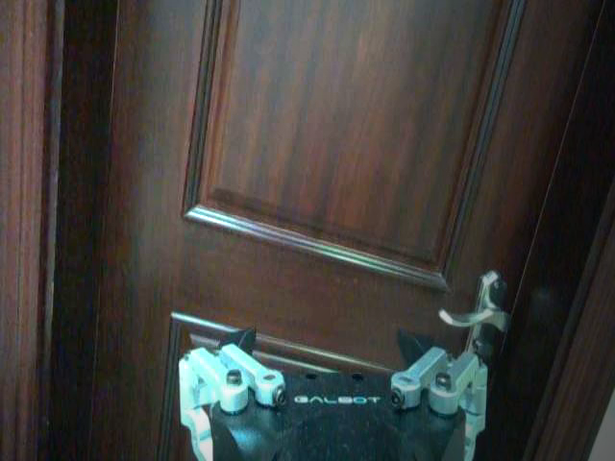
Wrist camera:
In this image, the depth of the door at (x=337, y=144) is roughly 0.518 m.
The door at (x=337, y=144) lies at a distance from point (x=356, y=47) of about 0.116 m.
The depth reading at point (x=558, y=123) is 0.515 m.
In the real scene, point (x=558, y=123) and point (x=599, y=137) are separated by 0.065 m, point to point.
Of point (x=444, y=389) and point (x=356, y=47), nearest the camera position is point (x=444, y=389).
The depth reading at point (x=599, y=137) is 0.461 m.
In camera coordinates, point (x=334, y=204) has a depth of 0.533 m.
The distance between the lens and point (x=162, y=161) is 0.509 m.
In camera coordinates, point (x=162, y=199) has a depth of 0.519 m.
